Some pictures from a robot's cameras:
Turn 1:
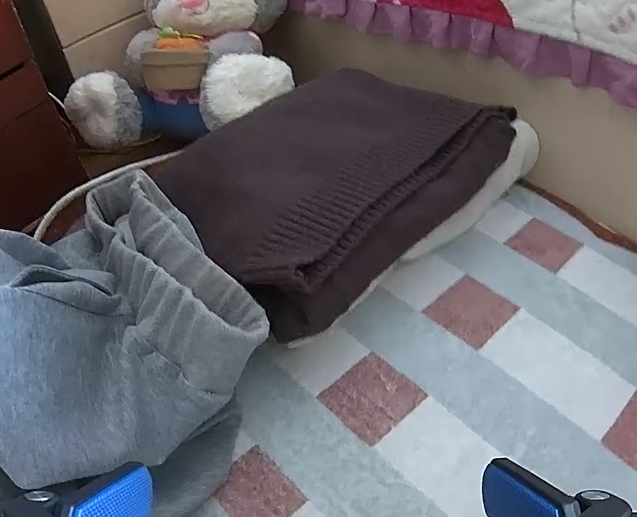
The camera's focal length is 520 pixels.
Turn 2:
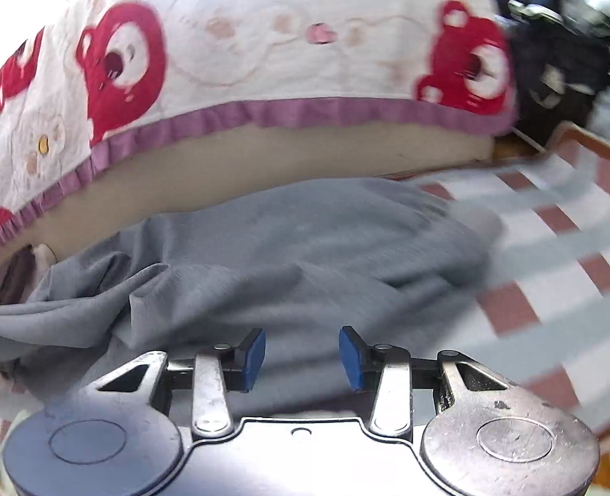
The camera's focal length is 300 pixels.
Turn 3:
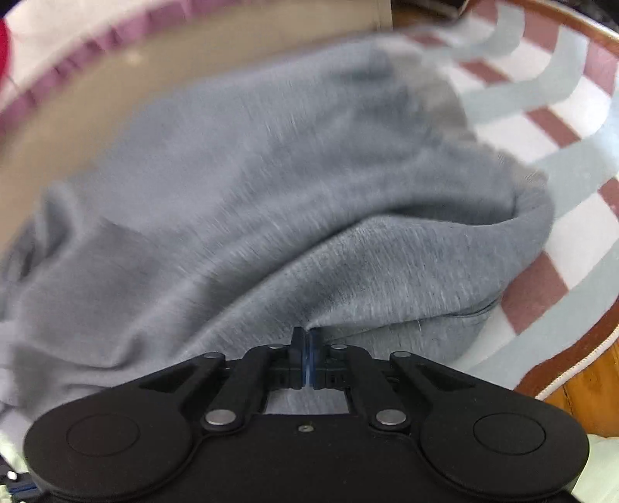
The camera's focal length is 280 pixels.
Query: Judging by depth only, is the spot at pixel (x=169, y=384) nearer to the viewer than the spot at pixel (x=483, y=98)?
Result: Yep.
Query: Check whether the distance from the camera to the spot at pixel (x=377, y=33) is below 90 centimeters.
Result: Yep.
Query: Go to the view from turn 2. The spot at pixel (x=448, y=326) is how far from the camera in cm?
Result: 30.8 centimeters.
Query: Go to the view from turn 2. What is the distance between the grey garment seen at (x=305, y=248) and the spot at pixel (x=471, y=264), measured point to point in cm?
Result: 21.0 centimeters.
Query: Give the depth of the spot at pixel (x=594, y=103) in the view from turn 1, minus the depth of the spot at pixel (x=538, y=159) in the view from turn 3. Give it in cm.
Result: 26.7 centimeters.
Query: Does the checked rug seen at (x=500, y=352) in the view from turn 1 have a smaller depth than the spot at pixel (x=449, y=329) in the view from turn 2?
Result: Nope.
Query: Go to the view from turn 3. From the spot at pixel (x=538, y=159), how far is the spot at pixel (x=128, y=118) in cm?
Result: 58.2 centimeters.
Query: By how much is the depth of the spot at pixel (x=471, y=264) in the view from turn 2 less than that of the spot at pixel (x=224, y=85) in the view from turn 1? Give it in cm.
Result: 34.8 centimeters.
